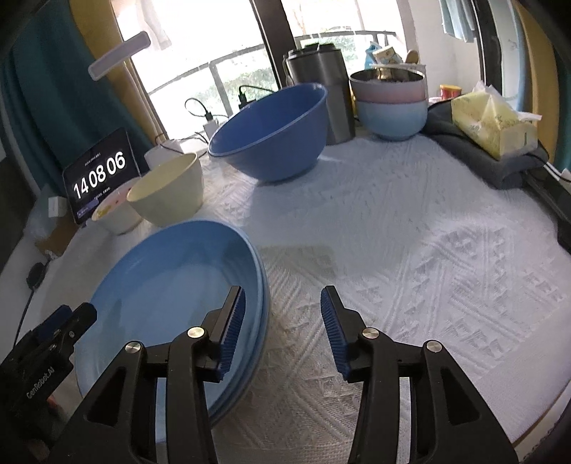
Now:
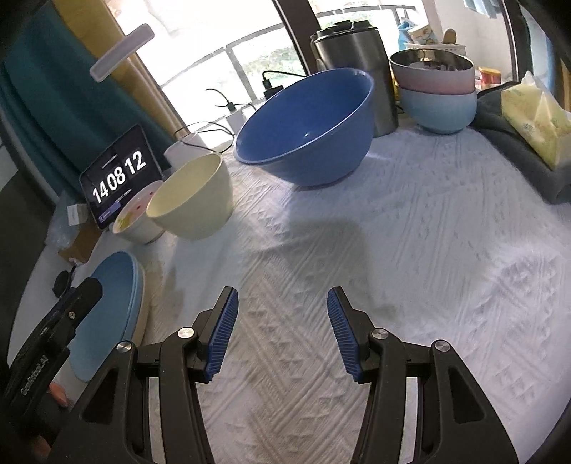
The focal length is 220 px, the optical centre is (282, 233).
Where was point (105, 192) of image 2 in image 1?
[85, 189]
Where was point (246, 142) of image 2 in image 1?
[218, 142]
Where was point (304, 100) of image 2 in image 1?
[271, 111]
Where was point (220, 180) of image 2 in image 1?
[194, 175]
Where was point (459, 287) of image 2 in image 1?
[399, 252]
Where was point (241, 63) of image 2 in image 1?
[223, 80]
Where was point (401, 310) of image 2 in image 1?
[344, 270]
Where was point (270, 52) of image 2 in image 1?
[251, 72]
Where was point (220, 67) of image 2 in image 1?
[202, 82]
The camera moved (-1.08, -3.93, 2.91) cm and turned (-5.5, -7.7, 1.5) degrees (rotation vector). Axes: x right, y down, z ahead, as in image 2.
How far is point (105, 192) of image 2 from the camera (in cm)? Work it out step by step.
Match in image 1: (85, 189)
Lens distortion: too large to triangulate
Depth by eye: about 41.7 cm
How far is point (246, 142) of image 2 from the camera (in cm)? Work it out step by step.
Match in image 1: (218, 142)
Lens distortion: too large to triangulate
Depth by eye: about 23.8 cm
